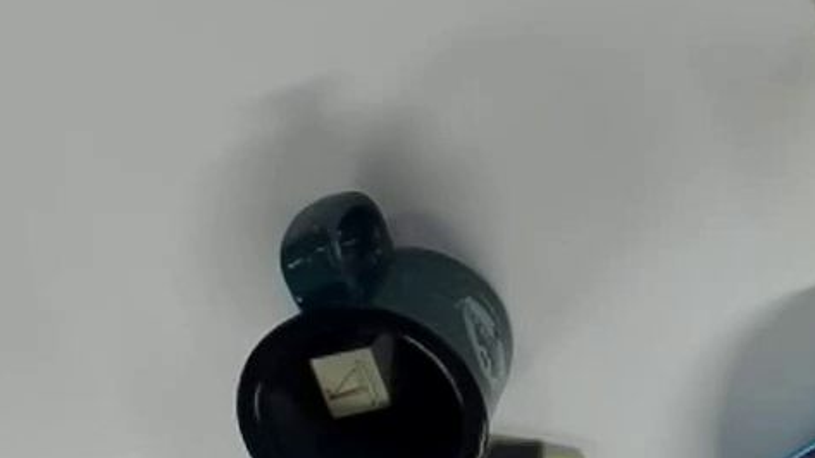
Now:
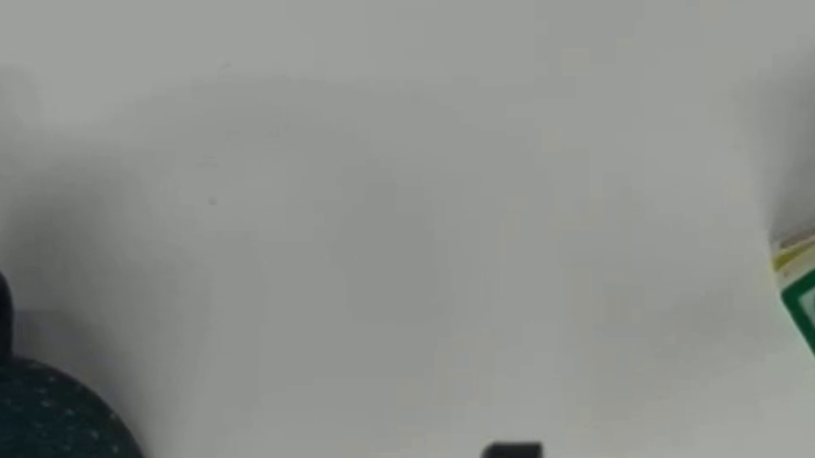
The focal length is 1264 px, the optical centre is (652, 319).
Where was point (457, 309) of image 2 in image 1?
[642, 122]
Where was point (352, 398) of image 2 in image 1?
[597, 201]
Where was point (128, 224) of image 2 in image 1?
[429, 143]
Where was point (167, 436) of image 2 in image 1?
[495, 264]
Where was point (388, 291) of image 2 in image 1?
[597, 127]
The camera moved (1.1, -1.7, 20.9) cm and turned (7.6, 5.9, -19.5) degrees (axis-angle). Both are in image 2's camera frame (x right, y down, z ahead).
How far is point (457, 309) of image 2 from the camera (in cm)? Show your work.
In image 1: (642, 122)
Lens distortion: small
Without the rotation = (642, 122) rotated by (-7.6, -5.9, 19.5) degrees = (552, 274)
Disparity in x = 552 - 457 = 95 px
Pixels from centre = 552 - 652 = -100 px
Depth = (focal length × move right - pixels from centre × move ahead) / disparity = (1264 × 1.1 - (-100) × 20.9) / 95 = (1390.4 - (-2090)) / 95 = 3480.4 / 95 = 36.6 cm
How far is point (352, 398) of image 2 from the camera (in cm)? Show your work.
In image 1: (597, 201)
Lens distortion: small
Without the rotation = (597, 201) rotated by (-7.6, -5.9, 19.5) degrees = (483, 332)
Disparity in x = 483 - 352 = 131 px
Pixels from centre = 483 - 652 = -169 px
Depth = (focal length × move right - pixels from centre × move ahead) / disparity = (1264 × 1.1 - (-169) × 20.9) / 131 = (1390.4 - (-3532.1)) / 131 = 4922.5 / 131 = 37.6 cm
